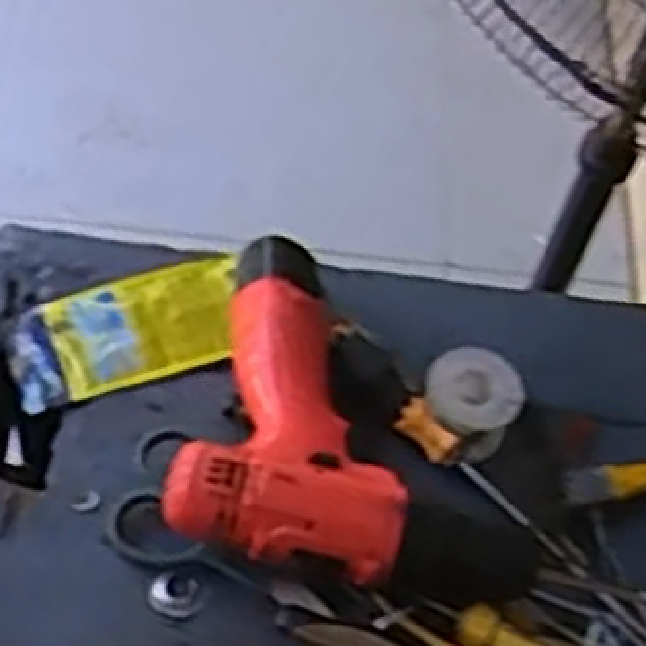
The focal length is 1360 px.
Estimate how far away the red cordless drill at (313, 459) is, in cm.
72.0
